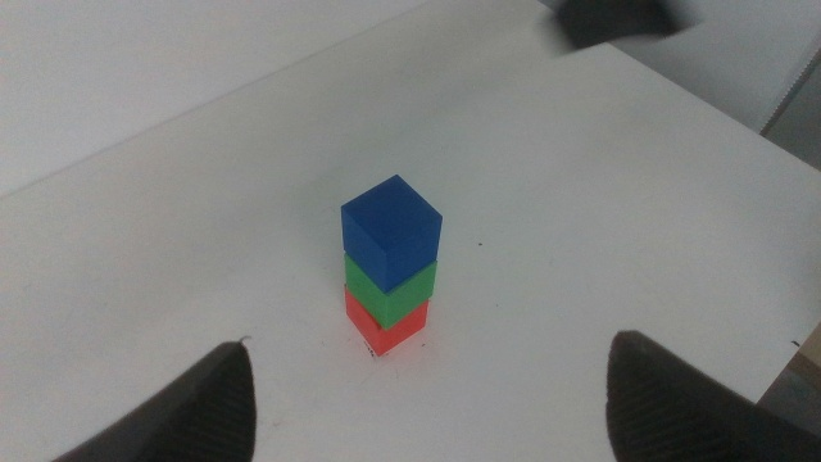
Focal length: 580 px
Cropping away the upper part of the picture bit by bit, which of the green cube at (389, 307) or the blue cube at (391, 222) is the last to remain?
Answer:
the green cube
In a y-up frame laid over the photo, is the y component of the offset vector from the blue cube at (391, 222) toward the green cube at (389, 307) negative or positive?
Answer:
negative
